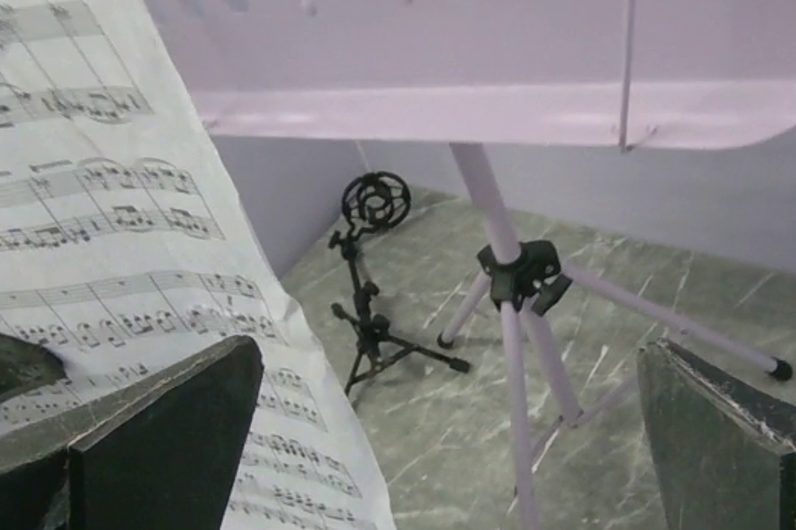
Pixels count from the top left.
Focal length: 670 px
How far does the hand need to go straight ahead to be even with the silver tripod at pixel x=520, y=277? Give it in cm. No need to be exact. Number only. Answer: 22
Before grasping the silver tripod at pixel x=520, y=277, should you move the gripper right? Reply YES or NO. Answer: YES.
